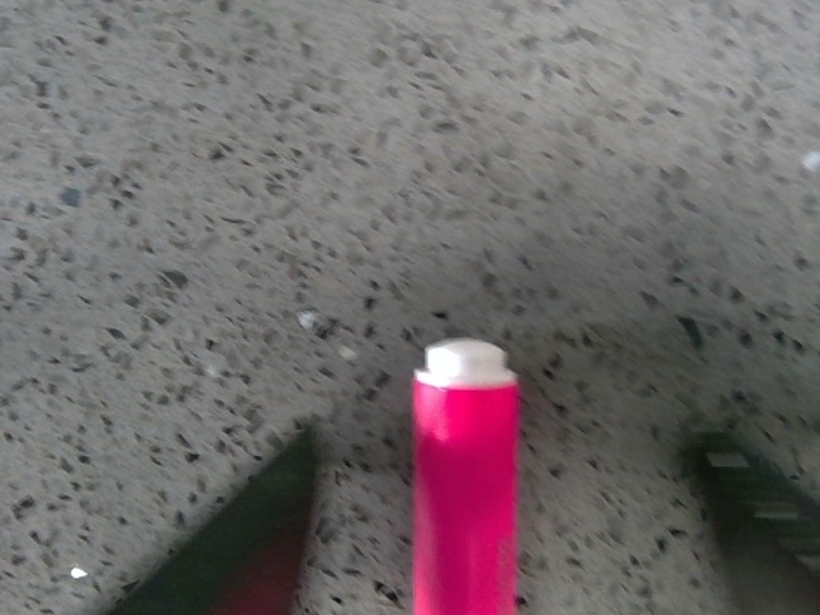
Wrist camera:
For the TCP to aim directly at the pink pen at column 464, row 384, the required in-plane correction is 0.6 centimetres left and 0.7 centimetres up.
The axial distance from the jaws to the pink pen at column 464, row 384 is 0.6 centimetres.
